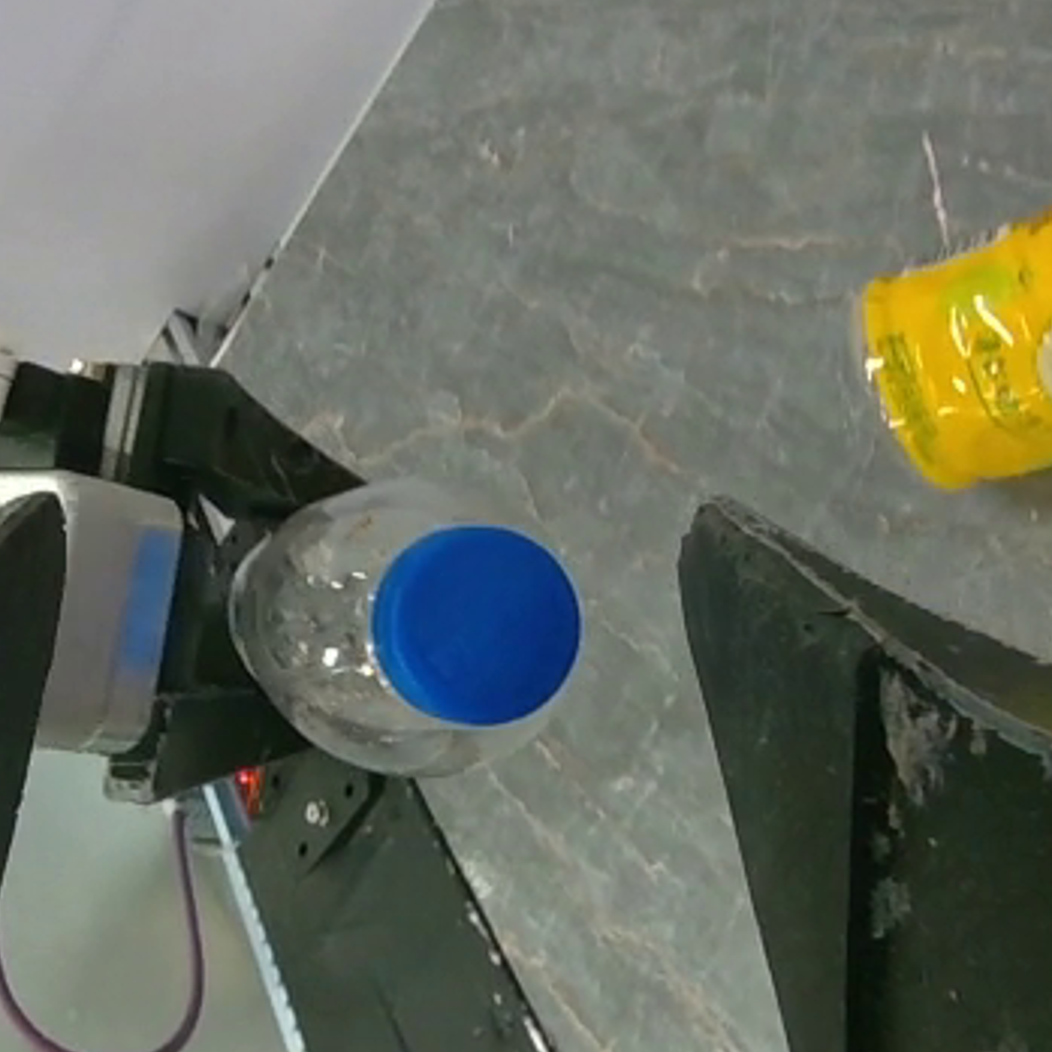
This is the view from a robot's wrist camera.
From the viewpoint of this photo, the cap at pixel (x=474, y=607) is 17.5 cm away.
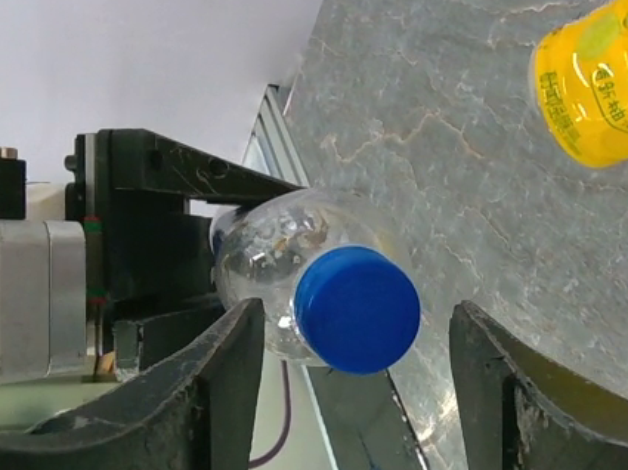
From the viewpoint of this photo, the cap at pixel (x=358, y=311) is 14.0 cm away.
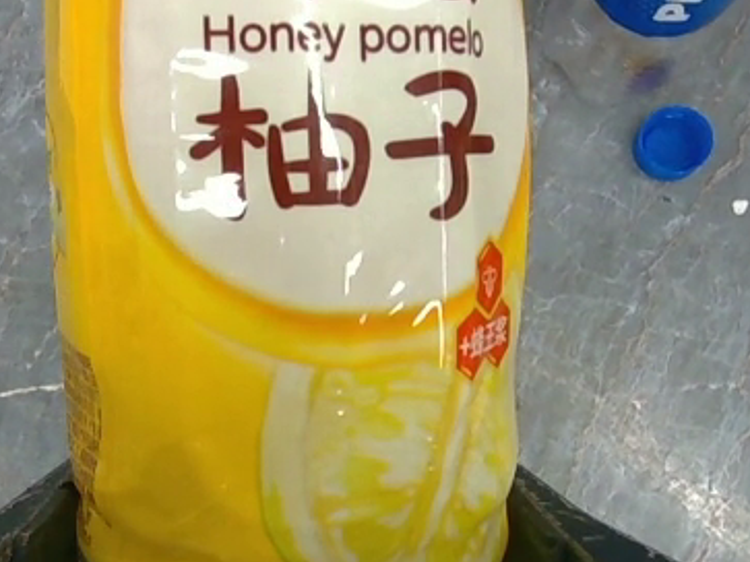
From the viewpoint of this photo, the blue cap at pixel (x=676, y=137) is 35.2 cm away.
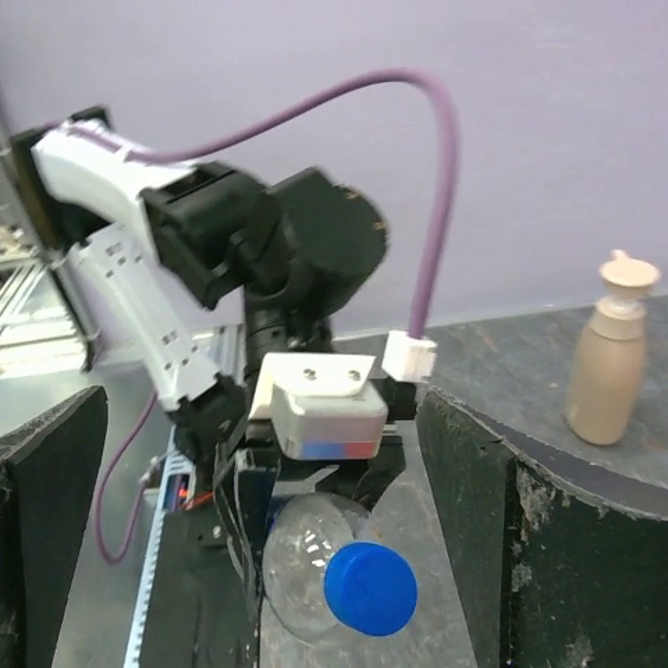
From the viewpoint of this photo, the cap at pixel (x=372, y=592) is 19.0 cm away.
